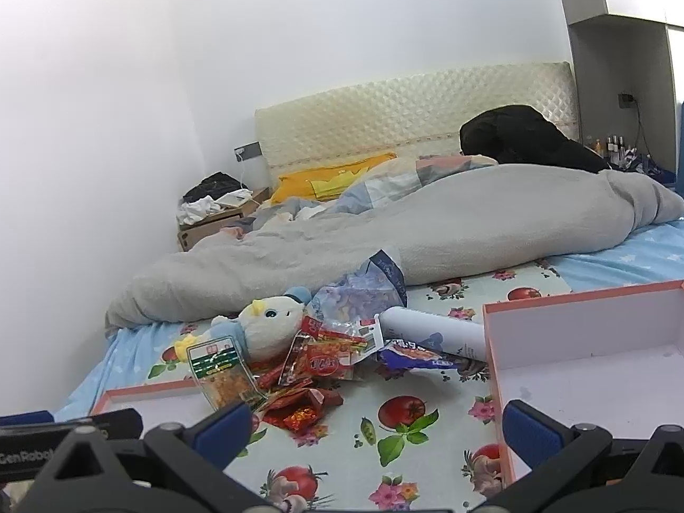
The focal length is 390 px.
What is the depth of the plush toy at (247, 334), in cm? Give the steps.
Actual span ≈ 9.5 cm
Edges: (239, 314), (259, 362)
Span in pixels = √((259 − 239)² + (362 − 314)²) = 52 px
Depth = focal length × actual span ÷ span in pixels = 390 × 9.5 ÷ 52 = 71.2 cm
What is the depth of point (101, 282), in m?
1.340
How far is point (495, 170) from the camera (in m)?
1.063
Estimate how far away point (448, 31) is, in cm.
172.9
